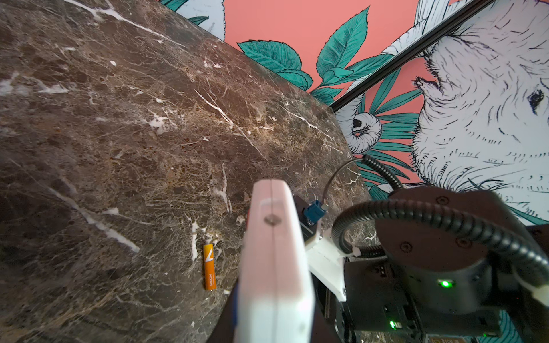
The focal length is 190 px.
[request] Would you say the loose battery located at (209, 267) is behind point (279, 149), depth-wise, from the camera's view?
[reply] no
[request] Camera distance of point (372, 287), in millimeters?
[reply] 167 millimeters
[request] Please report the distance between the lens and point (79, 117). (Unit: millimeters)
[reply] 191 millimeters
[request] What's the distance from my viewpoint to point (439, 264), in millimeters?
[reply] 104 millimeters
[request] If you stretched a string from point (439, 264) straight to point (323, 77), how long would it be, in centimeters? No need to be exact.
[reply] 72 centimeters
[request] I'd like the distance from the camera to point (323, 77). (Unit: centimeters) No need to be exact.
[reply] 72 centimeters
